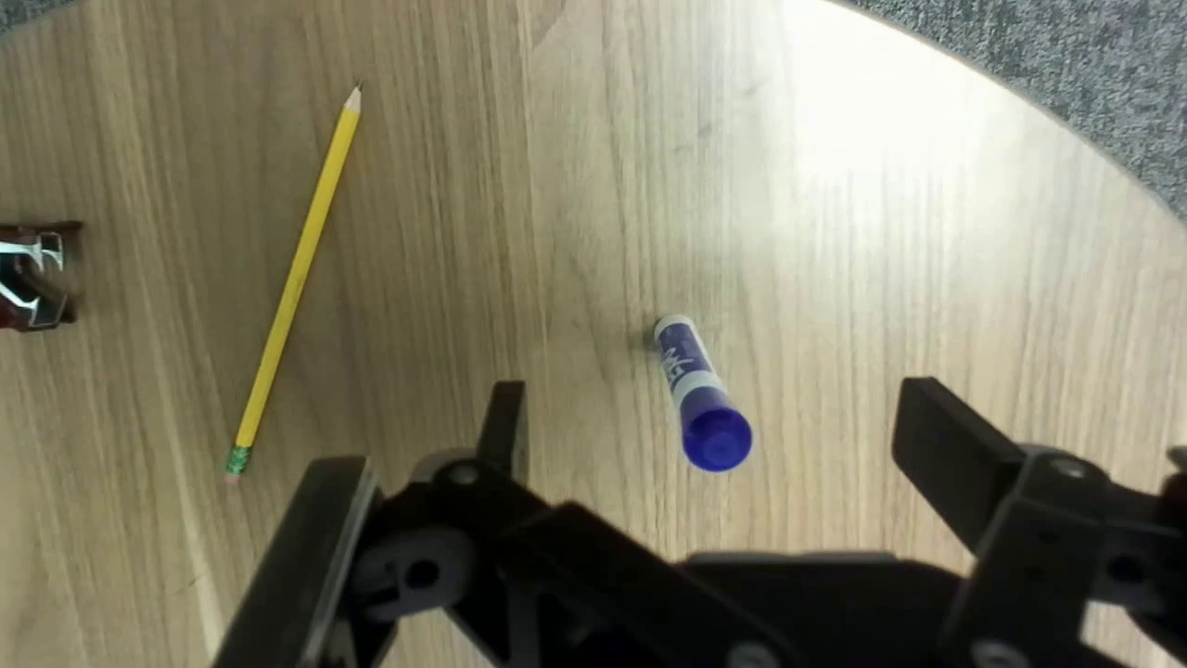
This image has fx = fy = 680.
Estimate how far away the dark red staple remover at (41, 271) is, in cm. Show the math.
Real span ≈ 4.6 cm
Endpoints: (41, 224), (41, 330)
Span in pixels = 330 - 224 = 106 px
Distance from the camera = focal length · real span / span in pixels = 680 · 4.6 / 106 = 29.5 cm
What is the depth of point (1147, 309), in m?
0.292
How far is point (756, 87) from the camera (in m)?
0.280
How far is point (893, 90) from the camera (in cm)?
27.8
